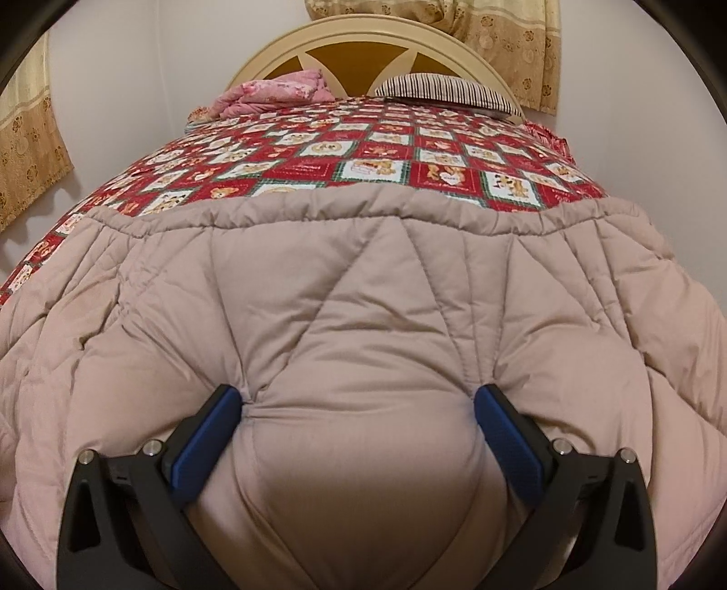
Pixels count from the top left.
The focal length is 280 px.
Report the depth value at the surface at (x=212, y=110). Report lengths in cm. Format: JSON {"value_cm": 101}
Range to the surface at (x=214, y=506) (cm)? Format: JSON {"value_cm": 6}
How far is the surface at (x=259, y=172) away from the surface at (x=212, y=110) (cm)? Format: JSON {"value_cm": 125}
Which has more distance from the camera: the surface at (x=272, y=316) or the surface at (x=508, y=444)? Format: JSON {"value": "surface at (x=272, y=316)"}
distance from camera to the surface at (x=259, y=172) (cm)? Format: JSON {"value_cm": 33}
depth of the surface at (x=241, y=348)
Report lengths in cm. Format: JSON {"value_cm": 12}
